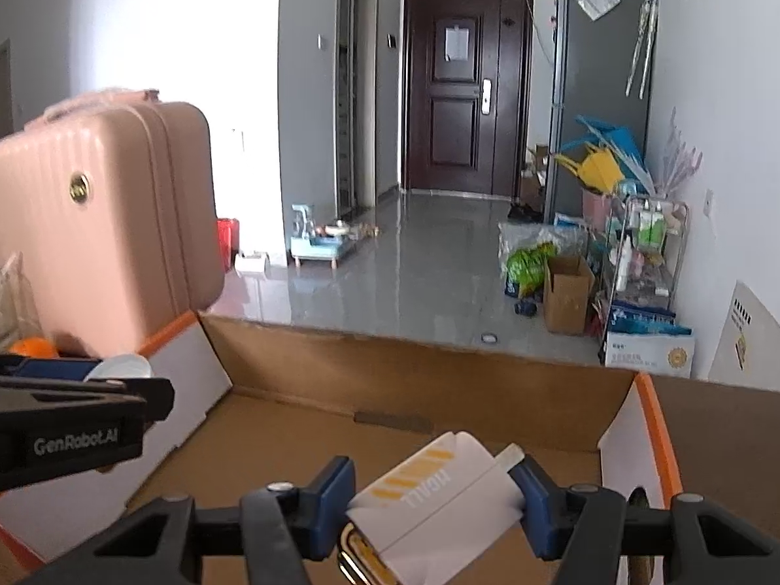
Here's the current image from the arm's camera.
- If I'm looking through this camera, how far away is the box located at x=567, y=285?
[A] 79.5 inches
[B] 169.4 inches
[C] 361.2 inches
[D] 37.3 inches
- [A] 79.5 inches
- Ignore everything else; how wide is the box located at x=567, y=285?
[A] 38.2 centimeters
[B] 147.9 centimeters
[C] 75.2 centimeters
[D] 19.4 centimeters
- [D] 19.4 centimeters
